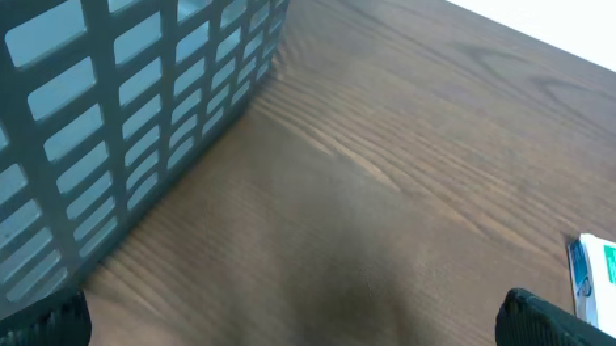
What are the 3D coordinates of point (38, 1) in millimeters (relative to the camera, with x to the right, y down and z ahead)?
(-72, -46, 109)

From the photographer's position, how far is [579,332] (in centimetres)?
7.4

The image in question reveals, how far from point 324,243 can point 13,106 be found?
8.78 inches

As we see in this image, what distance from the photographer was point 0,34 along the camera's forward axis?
10.3cm

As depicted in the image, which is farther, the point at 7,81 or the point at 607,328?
the point at 607,328

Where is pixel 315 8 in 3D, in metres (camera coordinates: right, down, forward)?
(0.008, -0.191, 0.490)

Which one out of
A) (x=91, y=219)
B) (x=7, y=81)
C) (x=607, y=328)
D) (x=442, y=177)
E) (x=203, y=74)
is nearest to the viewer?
(x=7, y=81)

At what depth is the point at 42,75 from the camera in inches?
4.85

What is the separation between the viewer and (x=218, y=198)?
312 millimetres

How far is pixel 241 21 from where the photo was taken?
0.24m

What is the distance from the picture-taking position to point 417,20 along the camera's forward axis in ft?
1.70

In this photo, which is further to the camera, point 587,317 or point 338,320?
point 587,317

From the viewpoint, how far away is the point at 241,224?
11.92 inches

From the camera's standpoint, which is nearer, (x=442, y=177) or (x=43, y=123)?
(x=43, y=123)

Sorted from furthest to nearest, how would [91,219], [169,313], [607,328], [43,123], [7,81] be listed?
1. [607,328]
2. [169,313]
3. [91,219]
4. [43,123]
5. [7,81]

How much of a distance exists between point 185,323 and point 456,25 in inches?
18.25

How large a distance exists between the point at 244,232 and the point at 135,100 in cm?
14.5

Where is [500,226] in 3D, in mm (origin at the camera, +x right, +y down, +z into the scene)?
(154, 43, 349)

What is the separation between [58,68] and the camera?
128 mm

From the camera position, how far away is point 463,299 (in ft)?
1.00

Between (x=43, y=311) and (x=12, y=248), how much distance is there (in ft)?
0.32

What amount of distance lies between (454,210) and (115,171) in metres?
0.26
